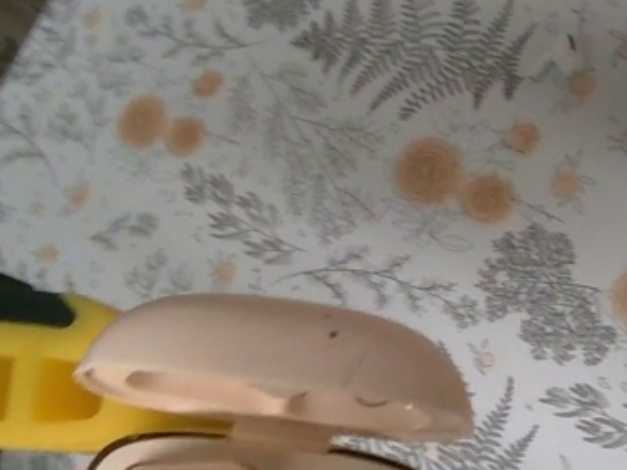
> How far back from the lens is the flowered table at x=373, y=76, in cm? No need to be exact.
It's roughly 45 cm from the lens.
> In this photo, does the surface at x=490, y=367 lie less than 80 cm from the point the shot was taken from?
yes
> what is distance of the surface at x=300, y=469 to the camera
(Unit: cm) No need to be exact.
The depth is 10 cm.
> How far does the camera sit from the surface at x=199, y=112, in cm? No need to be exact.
Looks like 50 cm.
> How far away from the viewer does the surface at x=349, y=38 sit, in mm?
The depth is 465 mm.
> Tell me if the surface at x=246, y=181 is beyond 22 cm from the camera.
yes
